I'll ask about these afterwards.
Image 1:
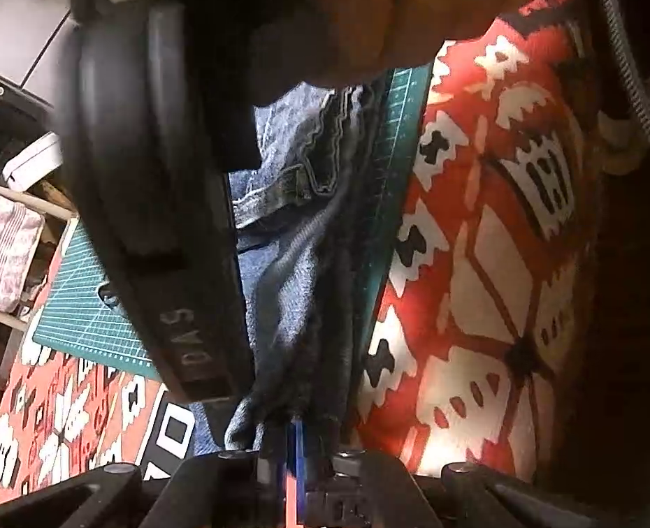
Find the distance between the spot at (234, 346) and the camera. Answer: about 0.105 m
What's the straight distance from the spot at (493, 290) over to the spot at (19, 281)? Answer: about 1.292 m
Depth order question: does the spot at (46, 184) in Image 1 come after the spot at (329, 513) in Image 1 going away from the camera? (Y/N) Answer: Y
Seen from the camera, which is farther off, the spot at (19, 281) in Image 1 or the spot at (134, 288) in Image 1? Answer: the spot at (19, 281) in Image 1
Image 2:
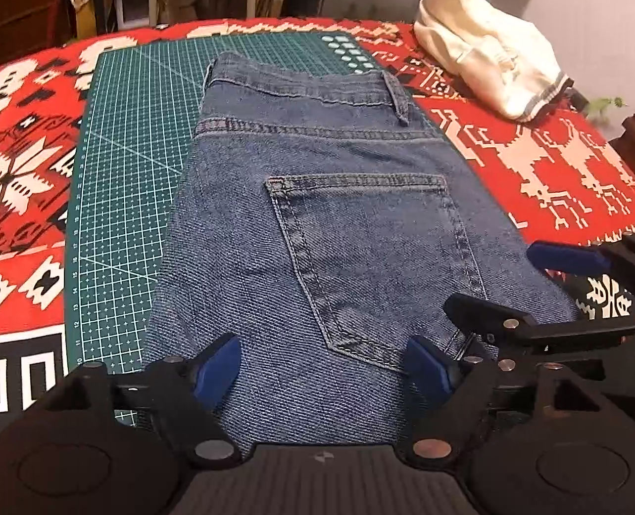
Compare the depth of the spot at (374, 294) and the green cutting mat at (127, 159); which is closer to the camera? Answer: the spot at (374, 294)
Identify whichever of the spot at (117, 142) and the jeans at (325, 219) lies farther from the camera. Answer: the spot at (117, 142)
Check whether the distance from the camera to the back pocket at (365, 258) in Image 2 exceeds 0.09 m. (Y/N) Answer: Y
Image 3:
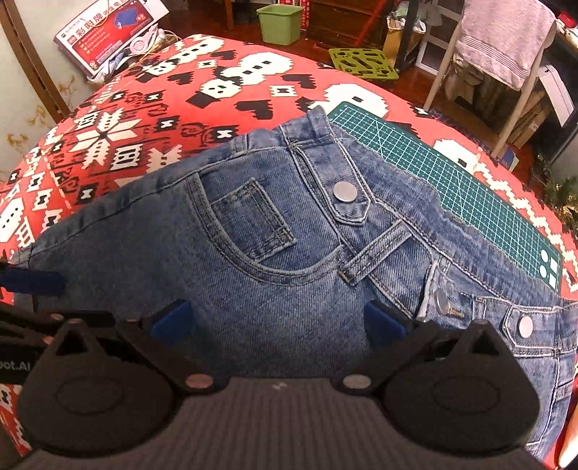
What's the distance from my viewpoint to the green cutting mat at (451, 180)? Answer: about 0.211 m
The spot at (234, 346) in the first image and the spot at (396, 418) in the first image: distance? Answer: about 0.079 m
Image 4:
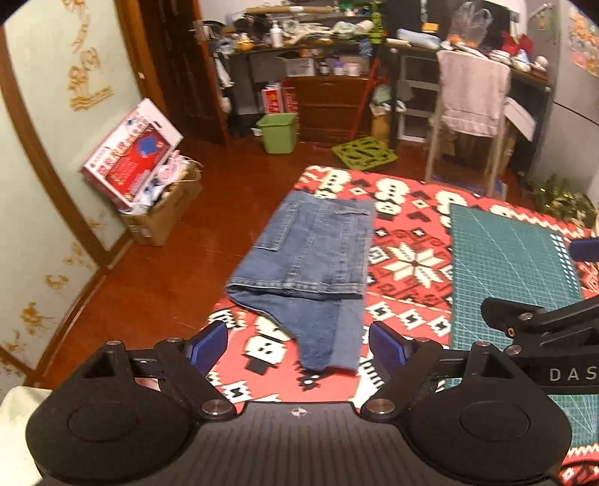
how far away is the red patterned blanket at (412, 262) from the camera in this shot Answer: about 0.426 m
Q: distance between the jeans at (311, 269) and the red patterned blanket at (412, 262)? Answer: about 0.169 m
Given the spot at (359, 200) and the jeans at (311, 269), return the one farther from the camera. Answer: the spot at (359, 200)
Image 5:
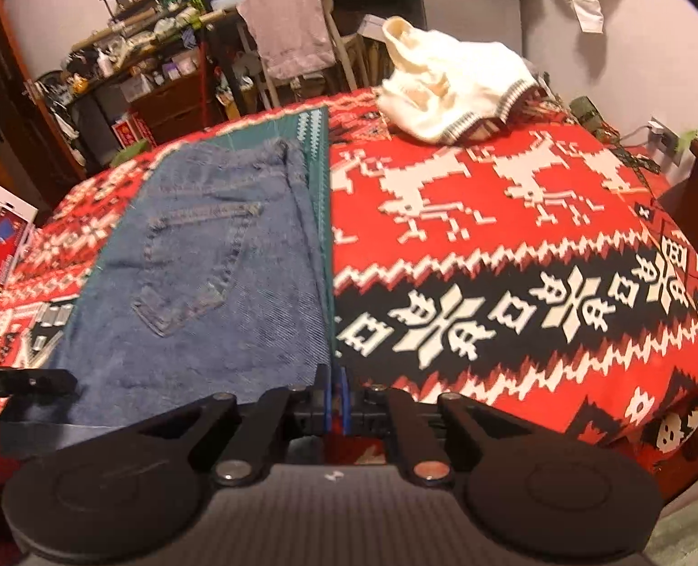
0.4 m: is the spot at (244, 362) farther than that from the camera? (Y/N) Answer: N
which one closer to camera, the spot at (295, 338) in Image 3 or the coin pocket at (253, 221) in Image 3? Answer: the spot at (295, 338) in Image 3
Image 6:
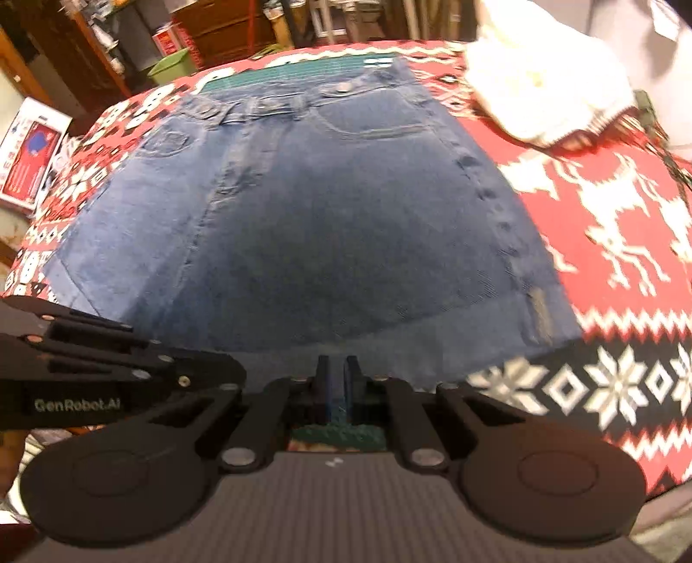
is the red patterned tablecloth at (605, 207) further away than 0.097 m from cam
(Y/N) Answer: Y
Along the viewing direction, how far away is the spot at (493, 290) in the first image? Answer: about 0.165 m
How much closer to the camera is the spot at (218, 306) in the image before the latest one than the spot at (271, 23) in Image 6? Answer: 1.055 m
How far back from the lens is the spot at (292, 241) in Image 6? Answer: about 0.231 m
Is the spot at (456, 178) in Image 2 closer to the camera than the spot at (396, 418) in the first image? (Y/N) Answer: N
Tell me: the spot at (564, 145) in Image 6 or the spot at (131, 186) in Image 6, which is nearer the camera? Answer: the spot at (564, 145) in Image 6
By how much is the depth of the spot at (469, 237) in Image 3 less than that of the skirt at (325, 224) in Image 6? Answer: 0.056 m
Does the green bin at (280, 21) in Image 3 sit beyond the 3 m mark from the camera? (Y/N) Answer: N
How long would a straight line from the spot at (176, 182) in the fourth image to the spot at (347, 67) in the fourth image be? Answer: about 1.250 m
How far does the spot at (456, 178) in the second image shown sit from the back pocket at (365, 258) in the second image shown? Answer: about 0.103 m
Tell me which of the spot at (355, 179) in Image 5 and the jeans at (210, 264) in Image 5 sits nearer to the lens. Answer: the jeans at (210, 264) in Image 5
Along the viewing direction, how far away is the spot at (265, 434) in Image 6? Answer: about 0.064 m
